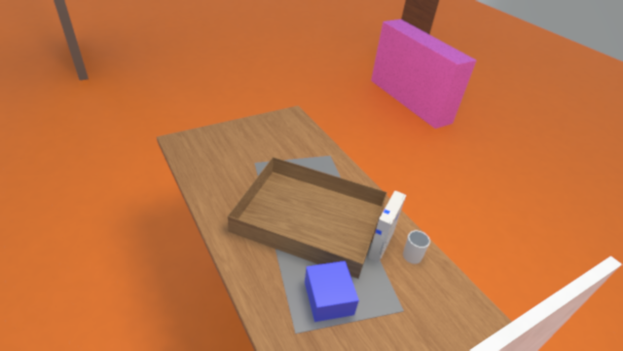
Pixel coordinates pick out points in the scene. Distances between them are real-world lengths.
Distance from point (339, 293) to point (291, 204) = 375 millimeters
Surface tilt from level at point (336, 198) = 1 degree
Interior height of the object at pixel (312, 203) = 64 millimeters
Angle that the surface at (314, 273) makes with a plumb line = 89 degrees
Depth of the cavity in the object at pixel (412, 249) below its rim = 71 millimeters
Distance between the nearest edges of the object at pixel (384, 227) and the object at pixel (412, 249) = 44 millimeters
